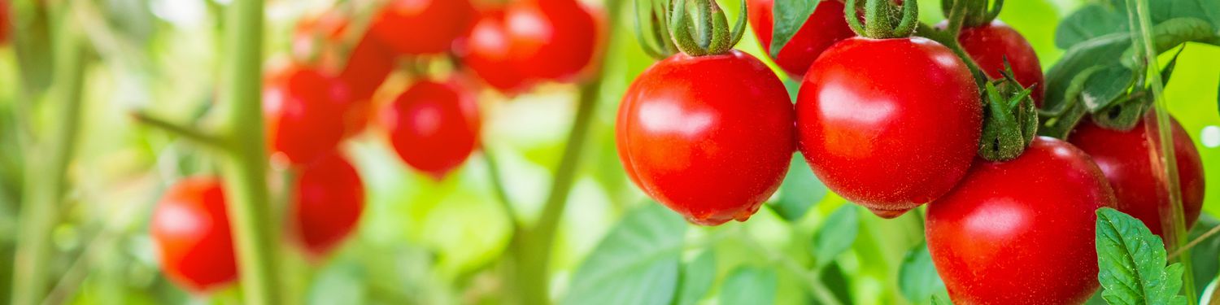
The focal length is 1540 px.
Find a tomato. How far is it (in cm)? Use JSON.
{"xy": [890, 121], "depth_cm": 35.7}
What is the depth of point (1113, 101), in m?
0.383
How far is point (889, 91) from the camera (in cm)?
35.7
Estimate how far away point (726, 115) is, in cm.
37.0
